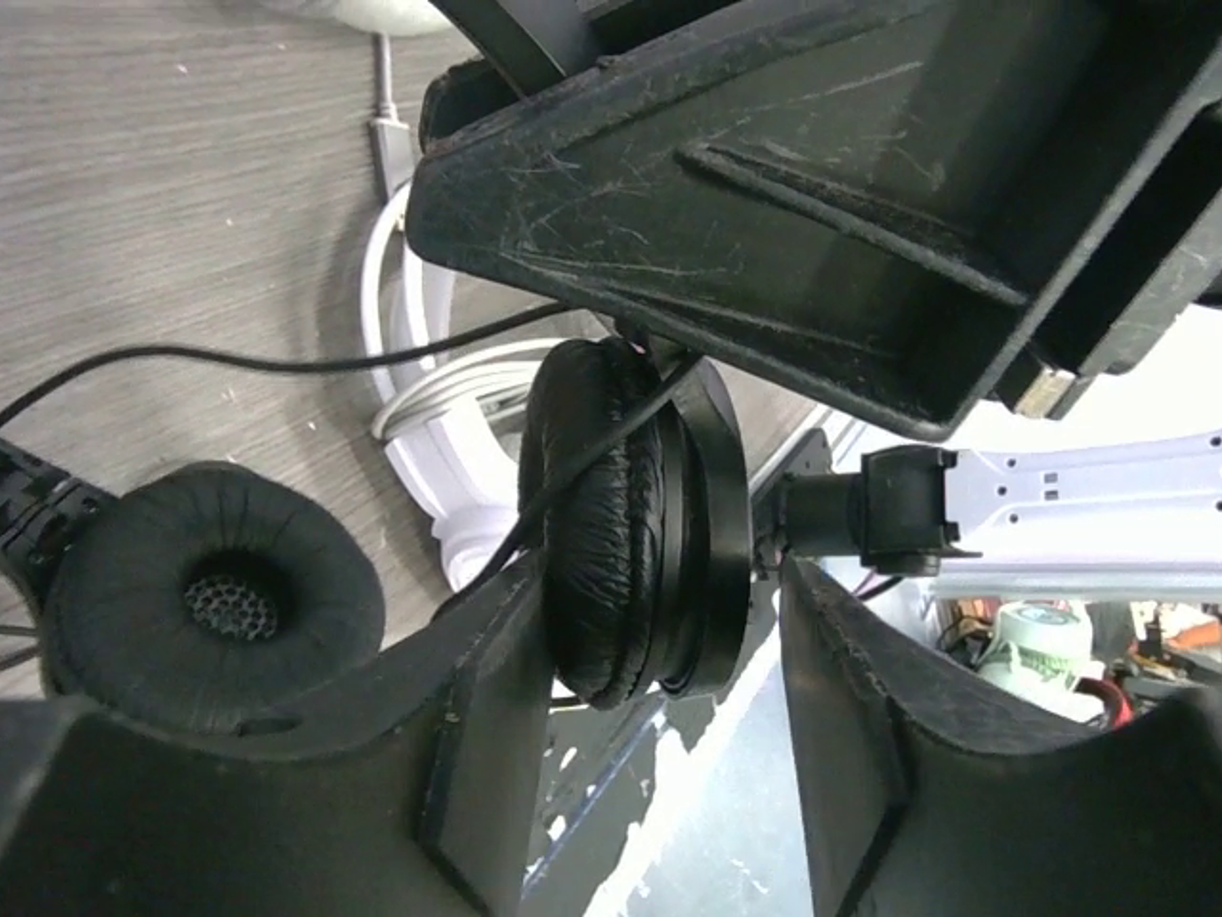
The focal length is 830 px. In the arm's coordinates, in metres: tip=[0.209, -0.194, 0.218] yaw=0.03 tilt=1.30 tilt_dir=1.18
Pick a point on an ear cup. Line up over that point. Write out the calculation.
Ear cup: pixel (592, 383)
Going straight down, the gripper lands at: (139, 591)
Offset right in the image ≈ -0.021 m, ignoring height (the point only appears right of the landing spot because of the viewpoint)
Offset up in the image ≈ 0.029 m
Image right, in the arm's axes = (cos(yaw), sin(yaw)) = (cos(0.03), sin(0.03)) = (1.000, 0.030)
Image up, in the arm's axes = (-sin(yaw), cos(yaw)) = (-0.030, 1.000)
Move = offset right × image right + offset up × image up = -0.021 × (1.000, 0.030) + 0.029 × (-0.030, 1.000) = (-0.022, 0.028) m
Goal = tip + move = (0.209, -0.194) + (-0.022, 0.028) = (0.187, -0.166) m
Length of the move = √((-0.022)² + 0.028²) = 0.036 m
Lined up already (within 0.02 m)? 0.036 ≥ 0.02, so no
